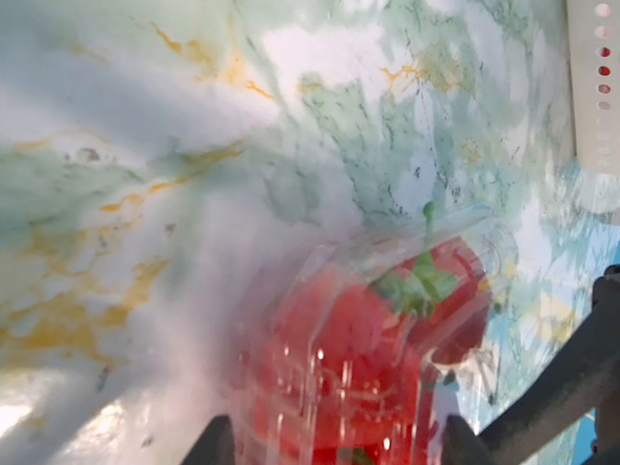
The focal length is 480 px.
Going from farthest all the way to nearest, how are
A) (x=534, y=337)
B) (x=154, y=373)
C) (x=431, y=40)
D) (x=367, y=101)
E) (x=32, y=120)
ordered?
1. (x=534, y=337)
2. (x=431, y=40)
3. (x=367, y=101)
4. (x=154, y=373)
5. (x=32, y=120)

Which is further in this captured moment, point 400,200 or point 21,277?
point 400,200

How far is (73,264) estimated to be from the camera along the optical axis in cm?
9.1

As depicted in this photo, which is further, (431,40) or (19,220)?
(431,40)

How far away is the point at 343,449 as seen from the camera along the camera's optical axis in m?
0.12

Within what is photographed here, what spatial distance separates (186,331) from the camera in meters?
0.12

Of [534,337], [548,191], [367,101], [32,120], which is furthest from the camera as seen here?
[534,337]

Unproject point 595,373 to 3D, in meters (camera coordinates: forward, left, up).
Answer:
(0.130, -0.076, -0.034)

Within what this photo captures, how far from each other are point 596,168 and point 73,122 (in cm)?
39.2

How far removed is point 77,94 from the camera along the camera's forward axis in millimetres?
83

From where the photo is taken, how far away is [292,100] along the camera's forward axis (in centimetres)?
12.3

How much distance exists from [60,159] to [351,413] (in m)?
0.08

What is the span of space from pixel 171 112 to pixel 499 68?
7.14 inches

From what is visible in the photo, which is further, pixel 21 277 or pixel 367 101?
pixel 367 101

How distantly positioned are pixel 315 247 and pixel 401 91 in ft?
0.20

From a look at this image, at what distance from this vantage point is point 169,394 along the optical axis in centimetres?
11.5

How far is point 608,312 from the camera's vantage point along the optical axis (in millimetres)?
143

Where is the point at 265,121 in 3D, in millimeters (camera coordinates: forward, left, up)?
(117, 10, 26)

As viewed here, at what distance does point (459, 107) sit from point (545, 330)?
27.9 centimetres

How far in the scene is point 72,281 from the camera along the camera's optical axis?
92mm

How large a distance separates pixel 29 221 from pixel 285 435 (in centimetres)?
7.1

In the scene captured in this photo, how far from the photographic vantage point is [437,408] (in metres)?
0.13

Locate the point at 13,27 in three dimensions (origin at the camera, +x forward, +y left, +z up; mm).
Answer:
(74, 46, 30)
